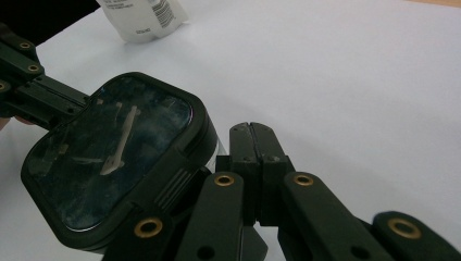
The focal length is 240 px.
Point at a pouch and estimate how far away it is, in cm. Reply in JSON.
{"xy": [145, 16], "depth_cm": 29.0}
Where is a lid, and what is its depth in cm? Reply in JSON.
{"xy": [113, 158], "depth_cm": 9.5}
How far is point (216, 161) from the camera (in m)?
0.088
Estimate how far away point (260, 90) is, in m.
0.220
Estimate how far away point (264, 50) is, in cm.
25.4
